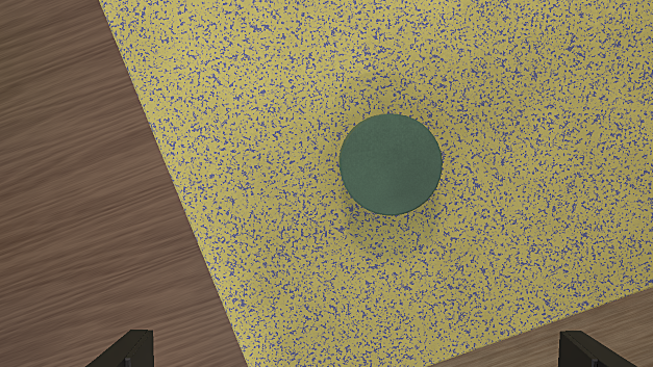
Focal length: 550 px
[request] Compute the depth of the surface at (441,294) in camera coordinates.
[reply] Roughly 35.8 centimetres from the viewpoint.
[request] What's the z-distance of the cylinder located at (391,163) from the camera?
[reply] Its depth is about 31.9 centimetres.
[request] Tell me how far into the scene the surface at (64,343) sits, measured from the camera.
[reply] Around 124.8 centimetres.
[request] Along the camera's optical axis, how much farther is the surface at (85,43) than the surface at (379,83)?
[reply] Just about 82.4 centimetres.
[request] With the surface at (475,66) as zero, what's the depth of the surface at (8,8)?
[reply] 81.5 centimetres behind.
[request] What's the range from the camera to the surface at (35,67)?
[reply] Somewhere near 117.0 centimetres.
